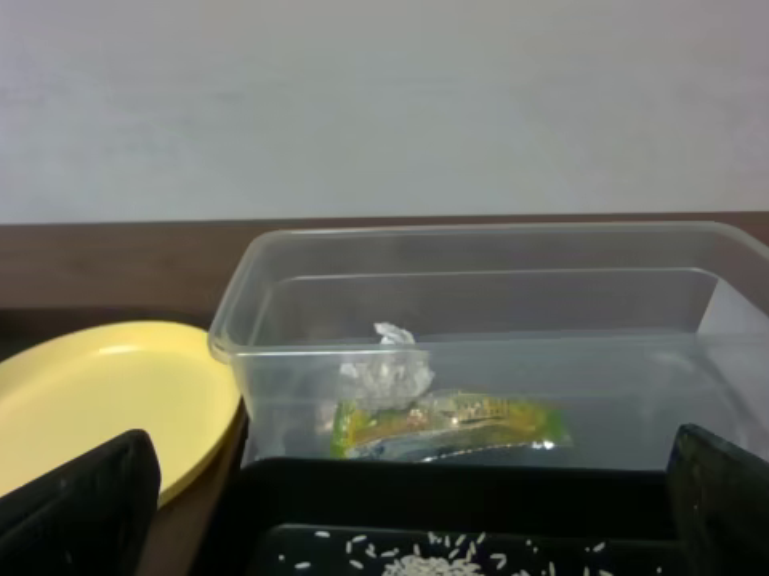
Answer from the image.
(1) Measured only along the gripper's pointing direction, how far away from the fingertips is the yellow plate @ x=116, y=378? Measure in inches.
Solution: Measured along the approach axis, the fingertips are short of the yellow plate by 9.2 inches.
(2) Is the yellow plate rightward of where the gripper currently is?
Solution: Nope.
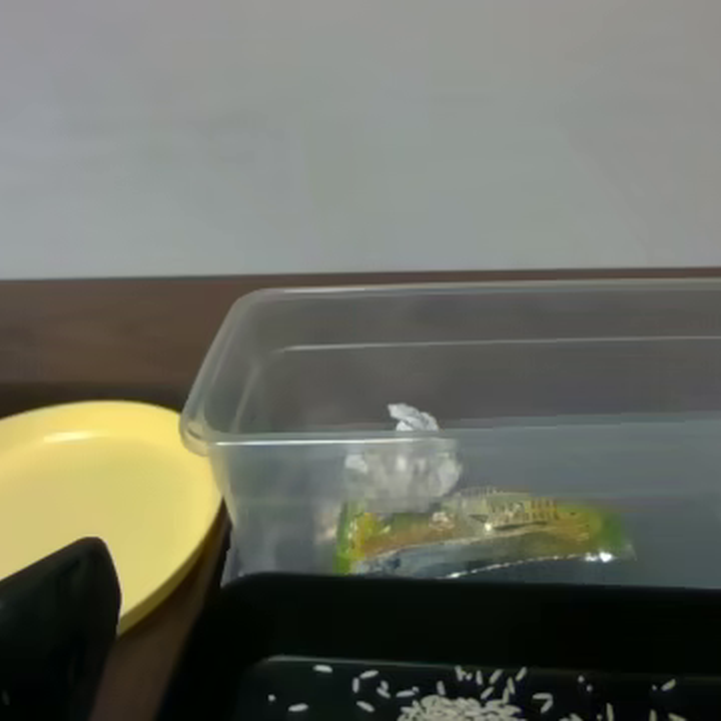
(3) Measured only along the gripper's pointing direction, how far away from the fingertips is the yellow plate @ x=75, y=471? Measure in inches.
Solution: Measured along the approach axis, the fingertips are short of the yellow plate by 9.3 inches.
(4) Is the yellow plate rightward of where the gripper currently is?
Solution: Nope.
